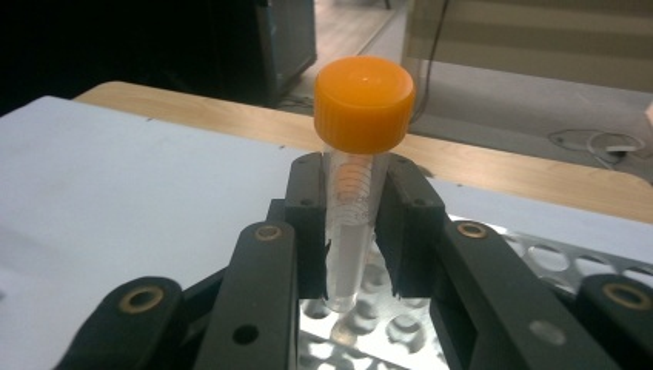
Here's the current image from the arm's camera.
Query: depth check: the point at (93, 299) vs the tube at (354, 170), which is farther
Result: The point at (93, 299)
